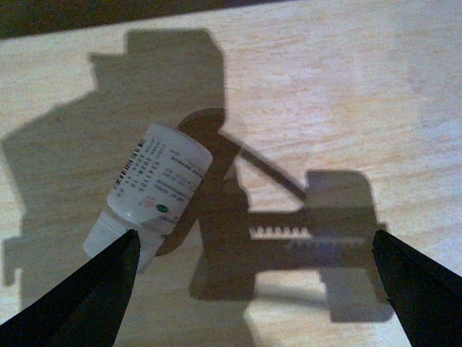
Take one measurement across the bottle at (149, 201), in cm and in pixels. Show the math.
Real span ≈ 2.7 cm
Edge pixels: (115, 182), (179, 218)
Span in pixels = √((179 − 115)² + (218 − 182)²) = 73 px
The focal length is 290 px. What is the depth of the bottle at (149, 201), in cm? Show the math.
Depth = focal length × real span / span in pixels = 290 × 2.7 / 73 = 10.7 cm
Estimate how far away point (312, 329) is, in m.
0.12
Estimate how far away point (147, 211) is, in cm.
10.4
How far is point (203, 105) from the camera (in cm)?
14.0
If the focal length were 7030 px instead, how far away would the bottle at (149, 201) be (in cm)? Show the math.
Depth = focal length × real span / span in pixels = 7030 × 2.7 / 73 = 260.0 cm
